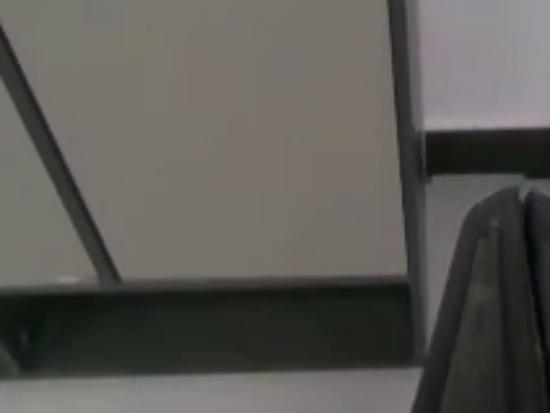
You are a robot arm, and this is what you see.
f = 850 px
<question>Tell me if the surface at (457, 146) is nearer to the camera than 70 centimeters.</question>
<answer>No</answer>
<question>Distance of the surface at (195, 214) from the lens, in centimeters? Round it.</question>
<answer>63 centimeters</answer>
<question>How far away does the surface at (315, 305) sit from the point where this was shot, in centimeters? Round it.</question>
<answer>78 centimeters</answer>
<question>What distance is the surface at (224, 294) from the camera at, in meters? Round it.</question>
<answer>0.81 meters</answer>
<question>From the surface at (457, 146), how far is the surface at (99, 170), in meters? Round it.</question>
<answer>0.41 meters</answer>
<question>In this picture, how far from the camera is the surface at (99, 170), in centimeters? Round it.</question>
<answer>61 centimeters</answer>
